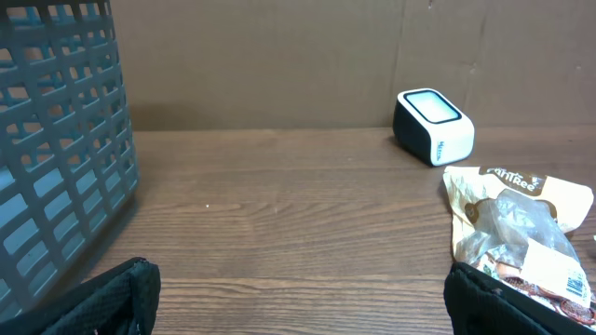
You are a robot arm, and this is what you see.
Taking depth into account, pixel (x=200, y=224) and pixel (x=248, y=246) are 7.4 centimetres apart.
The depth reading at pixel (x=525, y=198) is 32.4 centimetres.
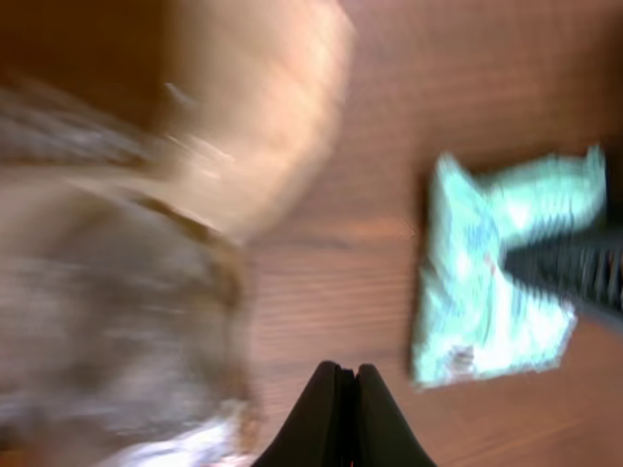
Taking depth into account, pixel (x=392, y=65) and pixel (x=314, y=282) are 9.7 centimetres apart.
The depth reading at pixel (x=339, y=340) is 20.8 centimetres.
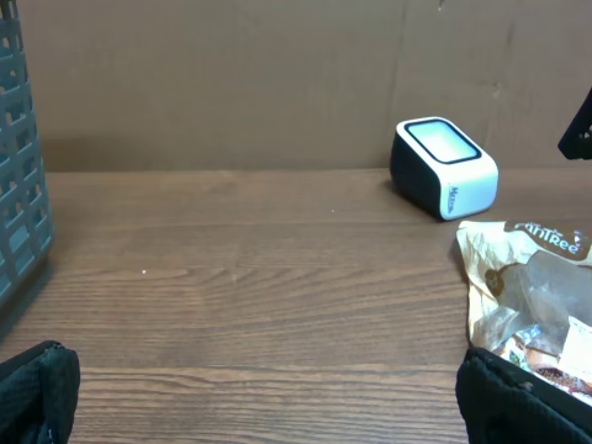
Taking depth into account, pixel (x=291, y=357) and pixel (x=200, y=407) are 7.7 centimetres apart.
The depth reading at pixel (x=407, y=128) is 51.7 centimetres.
